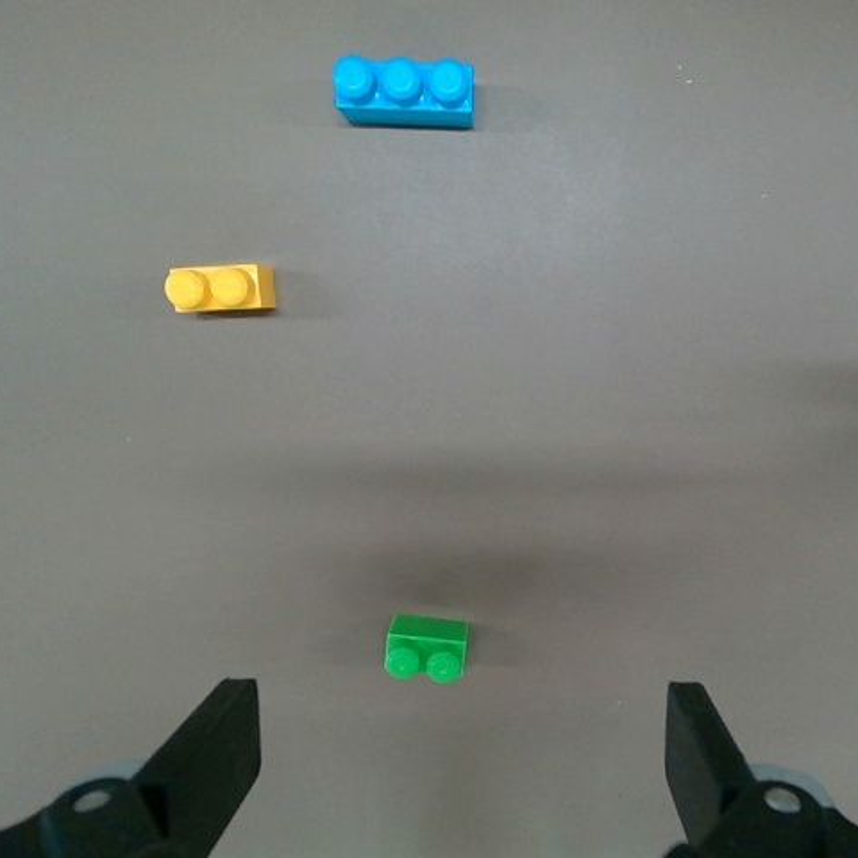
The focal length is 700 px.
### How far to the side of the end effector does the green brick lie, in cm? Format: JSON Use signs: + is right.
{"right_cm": -5.4}

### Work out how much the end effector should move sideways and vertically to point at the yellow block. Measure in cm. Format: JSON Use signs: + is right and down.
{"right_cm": -19.7, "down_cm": -13.9}

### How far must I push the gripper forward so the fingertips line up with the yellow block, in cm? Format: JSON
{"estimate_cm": 33.3}

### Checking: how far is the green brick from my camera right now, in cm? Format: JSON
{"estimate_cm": 55.4}

